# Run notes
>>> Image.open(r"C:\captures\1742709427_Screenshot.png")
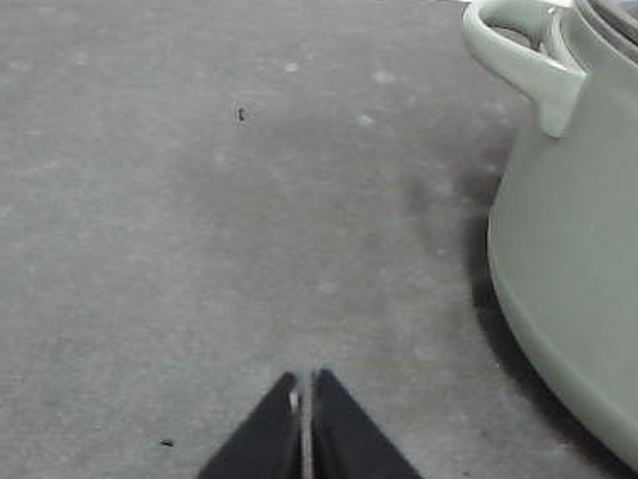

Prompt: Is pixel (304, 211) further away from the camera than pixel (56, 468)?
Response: Yes

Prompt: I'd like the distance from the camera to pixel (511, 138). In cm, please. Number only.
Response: 48.6

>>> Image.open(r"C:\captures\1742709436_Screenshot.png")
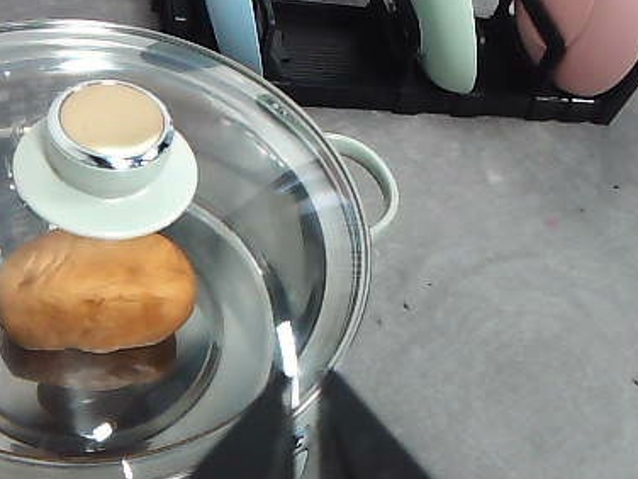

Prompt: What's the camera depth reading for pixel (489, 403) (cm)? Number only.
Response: 48.8

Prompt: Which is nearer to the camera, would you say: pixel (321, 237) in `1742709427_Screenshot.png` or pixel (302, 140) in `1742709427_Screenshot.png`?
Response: pixel (321, 237) in `1742709427_Screenshot.png`

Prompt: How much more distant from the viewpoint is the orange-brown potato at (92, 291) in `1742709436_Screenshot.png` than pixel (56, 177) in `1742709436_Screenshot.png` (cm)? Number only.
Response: 6.2

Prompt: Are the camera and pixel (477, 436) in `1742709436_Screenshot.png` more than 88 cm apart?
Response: No

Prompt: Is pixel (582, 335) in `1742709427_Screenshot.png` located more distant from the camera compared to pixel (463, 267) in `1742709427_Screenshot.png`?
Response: No

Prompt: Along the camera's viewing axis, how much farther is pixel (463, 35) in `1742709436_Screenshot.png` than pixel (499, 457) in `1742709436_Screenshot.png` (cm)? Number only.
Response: 10.7

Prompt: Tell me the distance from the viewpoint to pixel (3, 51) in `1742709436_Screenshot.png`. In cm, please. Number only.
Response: 37.4

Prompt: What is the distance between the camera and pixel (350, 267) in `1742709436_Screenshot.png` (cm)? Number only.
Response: 35.8

